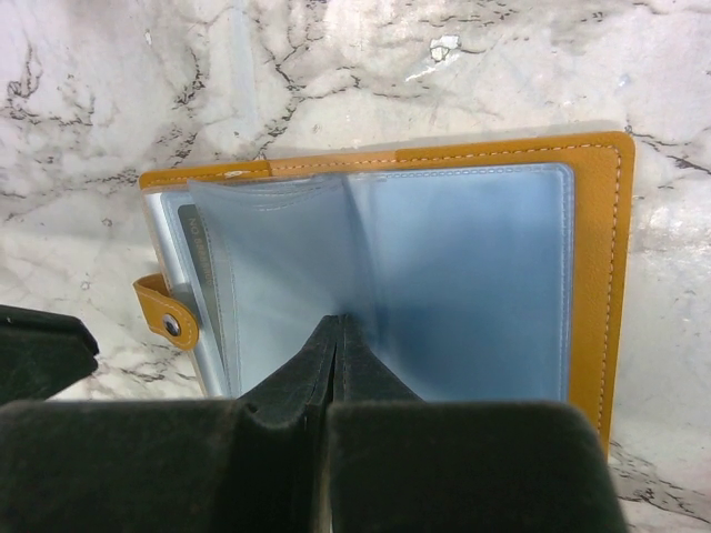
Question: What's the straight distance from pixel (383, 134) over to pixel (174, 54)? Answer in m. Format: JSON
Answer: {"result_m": 0.076}

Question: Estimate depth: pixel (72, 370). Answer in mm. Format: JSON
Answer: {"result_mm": 126}

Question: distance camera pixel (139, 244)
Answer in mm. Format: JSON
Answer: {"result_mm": 184}

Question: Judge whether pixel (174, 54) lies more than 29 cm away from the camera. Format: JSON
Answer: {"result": false}

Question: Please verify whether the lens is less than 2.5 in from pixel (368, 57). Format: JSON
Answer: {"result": false}

